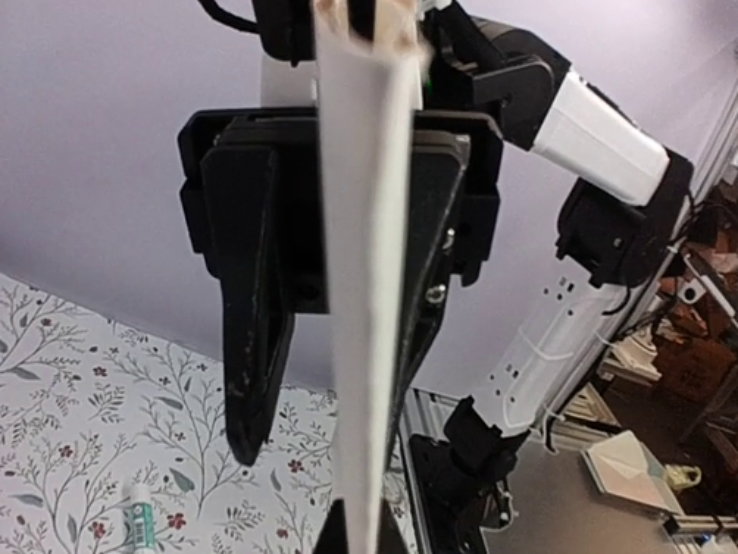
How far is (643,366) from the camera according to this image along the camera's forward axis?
1253 mm

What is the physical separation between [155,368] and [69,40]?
425 millimetres

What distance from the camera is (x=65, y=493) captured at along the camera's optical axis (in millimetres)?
365

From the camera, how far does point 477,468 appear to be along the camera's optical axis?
20.09 inches

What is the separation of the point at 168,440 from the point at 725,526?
3.178ft

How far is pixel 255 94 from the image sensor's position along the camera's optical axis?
558mm

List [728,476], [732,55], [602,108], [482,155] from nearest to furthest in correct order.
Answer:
[482,155] → [602,108] → [732,55] → [728,476]

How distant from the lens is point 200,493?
1.451ft

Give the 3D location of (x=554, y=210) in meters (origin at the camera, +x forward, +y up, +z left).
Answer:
(0.675, 0.093, -0.264)

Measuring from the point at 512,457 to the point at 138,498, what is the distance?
38.5 centimetres

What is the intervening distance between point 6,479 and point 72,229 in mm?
373

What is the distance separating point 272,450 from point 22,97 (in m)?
0.55

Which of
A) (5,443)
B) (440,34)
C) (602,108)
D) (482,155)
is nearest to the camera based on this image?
(482,155)

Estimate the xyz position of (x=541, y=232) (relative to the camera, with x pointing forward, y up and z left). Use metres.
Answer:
(0.689, 0.062, -0.248)

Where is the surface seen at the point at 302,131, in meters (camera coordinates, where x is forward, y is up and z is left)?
(0.135, 0.041, 0.019)

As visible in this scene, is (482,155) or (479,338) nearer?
(482,155)

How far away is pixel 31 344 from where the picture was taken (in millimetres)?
487

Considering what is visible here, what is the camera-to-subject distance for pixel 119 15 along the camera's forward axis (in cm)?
49.6

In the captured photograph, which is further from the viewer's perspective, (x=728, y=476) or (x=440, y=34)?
(x=728, y=476)

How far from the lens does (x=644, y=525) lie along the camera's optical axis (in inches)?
26.64

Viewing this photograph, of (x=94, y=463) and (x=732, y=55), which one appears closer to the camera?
(x=94, y=463)

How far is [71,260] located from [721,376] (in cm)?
448.8

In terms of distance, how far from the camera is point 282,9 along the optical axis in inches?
4.12
